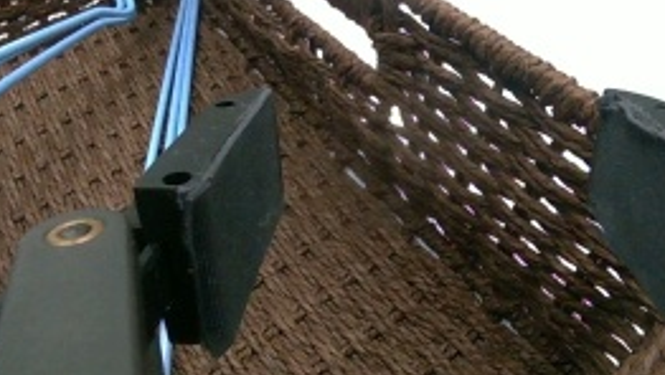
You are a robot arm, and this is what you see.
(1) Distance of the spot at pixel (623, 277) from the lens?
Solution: 15.3 cm
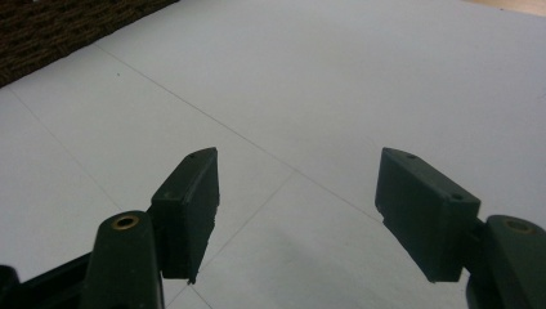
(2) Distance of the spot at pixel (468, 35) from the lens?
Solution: 27.2 cm
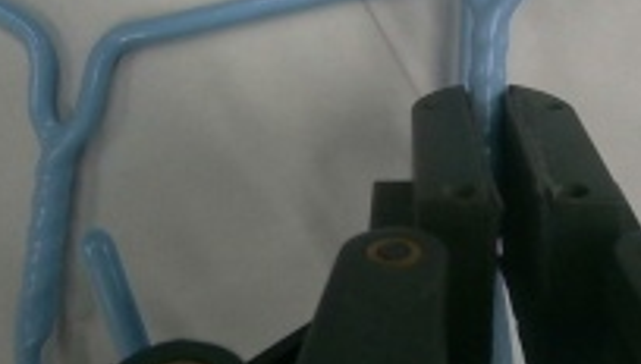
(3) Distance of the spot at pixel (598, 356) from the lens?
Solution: 7.5 cm
